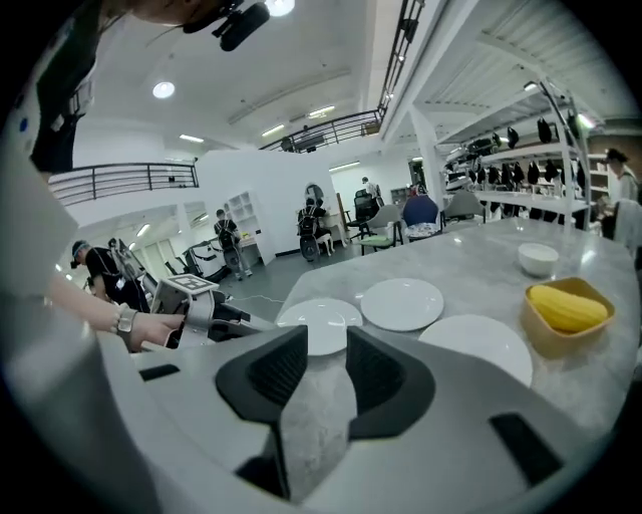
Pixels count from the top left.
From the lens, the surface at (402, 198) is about 4.64 metres away.
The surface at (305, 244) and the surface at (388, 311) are 2.35 metres apart.
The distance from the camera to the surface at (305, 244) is 2.55 metres.
